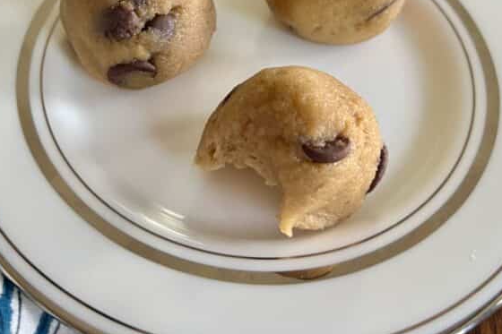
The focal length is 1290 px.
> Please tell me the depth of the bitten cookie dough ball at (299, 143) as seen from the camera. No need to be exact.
I'd say 28 cm.
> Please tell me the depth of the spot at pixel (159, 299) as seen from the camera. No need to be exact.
I'd say 27 cm.
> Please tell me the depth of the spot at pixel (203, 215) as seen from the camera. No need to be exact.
I'd say 29 cm.
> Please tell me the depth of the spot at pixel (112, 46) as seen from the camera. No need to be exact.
I'd say 31 cm.
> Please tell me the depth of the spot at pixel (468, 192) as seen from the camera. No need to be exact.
I'd say 29 cm.
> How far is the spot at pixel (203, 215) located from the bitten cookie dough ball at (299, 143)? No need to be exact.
Estimated: 3 cm.
